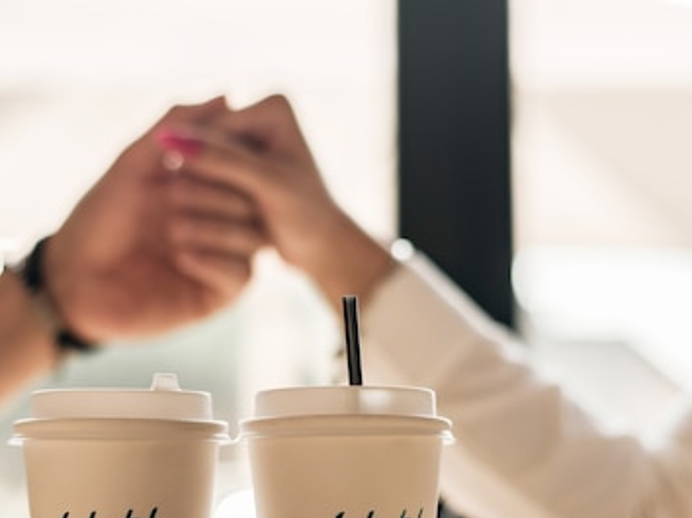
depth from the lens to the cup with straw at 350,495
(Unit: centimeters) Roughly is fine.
65 centimetres
